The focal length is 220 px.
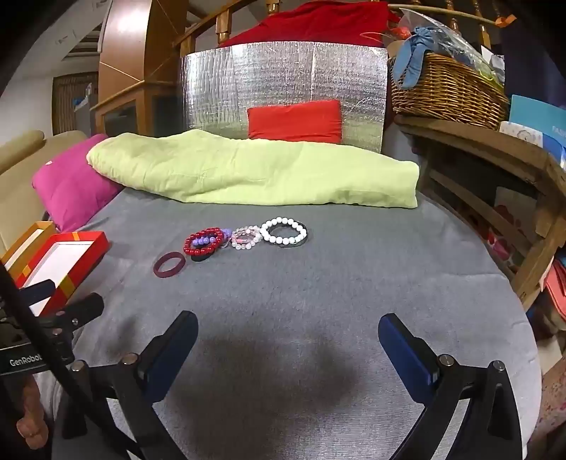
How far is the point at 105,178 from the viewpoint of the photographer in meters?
0.437

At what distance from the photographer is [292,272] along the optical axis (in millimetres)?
261

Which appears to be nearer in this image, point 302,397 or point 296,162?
point 302,397

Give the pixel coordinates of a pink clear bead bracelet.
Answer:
[245, 237]

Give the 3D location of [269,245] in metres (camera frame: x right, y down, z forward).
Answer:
(-0.025, -0.006, 0.308)

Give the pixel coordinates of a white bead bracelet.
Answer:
(283,231)

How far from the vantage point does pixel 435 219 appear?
15.22 inches

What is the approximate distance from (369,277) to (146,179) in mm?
489

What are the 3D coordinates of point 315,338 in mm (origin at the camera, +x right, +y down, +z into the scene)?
(27, 82, 187)

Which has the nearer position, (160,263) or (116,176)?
(160,263)

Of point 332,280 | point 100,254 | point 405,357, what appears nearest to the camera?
point 405,357

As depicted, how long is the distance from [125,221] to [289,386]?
1.484 ft

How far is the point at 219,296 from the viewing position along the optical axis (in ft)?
0.748

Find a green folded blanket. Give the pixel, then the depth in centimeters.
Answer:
(255, 170), 43.3 centimeters

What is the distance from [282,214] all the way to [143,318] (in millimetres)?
284

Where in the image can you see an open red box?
(60, 264)

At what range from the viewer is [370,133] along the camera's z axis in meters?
0.801

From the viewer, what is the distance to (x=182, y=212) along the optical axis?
0.407 metres

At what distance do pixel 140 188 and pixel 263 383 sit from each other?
50.1cm

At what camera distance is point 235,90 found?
2.575 ft

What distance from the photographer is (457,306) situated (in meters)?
0.205

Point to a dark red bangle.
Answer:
(169,264)

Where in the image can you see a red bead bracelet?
(204, 241)
